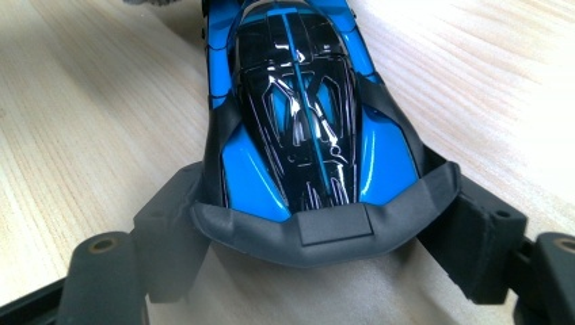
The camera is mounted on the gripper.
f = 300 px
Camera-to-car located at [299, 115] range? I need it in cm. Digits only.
7.7

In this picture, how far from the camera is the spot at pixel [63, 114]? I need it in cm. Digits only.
13.1

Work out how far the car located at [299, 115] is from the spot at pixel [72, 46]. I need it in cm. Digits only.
14.7

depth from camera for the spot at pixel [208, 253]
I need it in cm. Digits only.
9.9

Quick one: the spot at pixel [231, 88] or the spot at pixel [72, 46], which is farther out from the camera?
spot at pixel [72, 46]

